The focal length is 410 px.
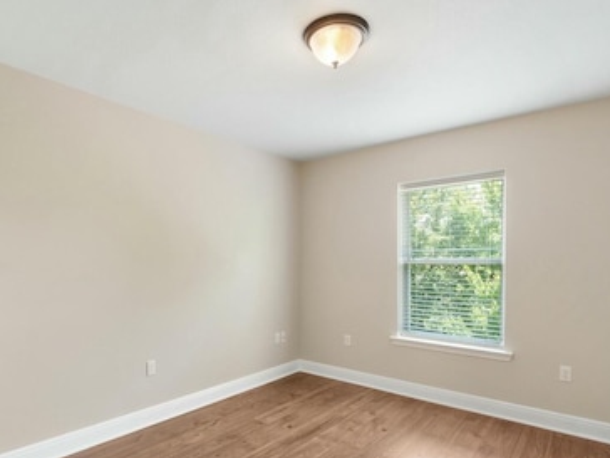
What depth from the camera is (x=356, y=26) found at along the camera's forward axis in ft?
6.90

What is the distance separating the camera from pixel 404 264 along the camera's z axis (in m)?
4.02

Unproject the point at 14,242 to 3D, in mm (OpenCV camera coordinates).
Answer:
(-1751, 86, 2278)

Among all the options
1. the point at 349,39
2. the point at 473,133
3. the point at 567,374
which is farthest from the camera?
the point at 473,133

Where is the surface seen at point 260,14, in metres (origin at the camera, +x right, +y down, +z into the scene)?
(-0.23, -0.99, 2.05)

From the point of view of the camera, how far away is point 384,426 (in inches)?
118

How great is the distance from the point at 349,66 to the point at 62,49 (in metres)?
1.62

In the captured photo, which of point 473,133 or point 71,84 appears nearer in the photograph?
point 71,84

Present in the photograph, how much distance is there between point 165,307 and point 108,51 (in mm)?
1816

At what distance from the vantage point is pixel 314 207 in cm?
458

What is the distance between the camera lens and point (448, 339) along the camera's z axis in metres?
3.71

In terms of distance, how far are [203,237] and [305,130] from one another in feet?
4.22

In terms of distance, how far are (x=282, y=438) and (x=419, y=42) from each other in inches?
102

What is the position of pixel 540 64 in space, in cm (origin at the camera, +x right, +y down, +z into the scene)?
(134, -92, 264)

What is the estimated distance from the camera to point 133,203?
116 inches

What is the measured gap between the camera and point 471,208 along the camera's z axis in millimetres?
3694

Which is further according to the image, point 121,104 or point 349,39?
point 121,104

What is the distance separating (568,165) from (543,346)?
135 centimetres

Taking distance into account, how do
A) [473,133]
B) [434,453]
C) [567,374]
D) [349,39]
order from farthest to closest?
[473,133] → [567,374] → [434,453] → [349,39]

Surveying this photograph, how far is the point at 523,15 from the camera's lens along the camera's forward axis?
215 cm

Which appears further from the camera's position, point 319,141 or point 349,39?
point 319,141

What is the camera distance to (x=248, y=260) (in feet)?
13.0

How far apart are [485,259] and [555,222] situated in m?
0.56
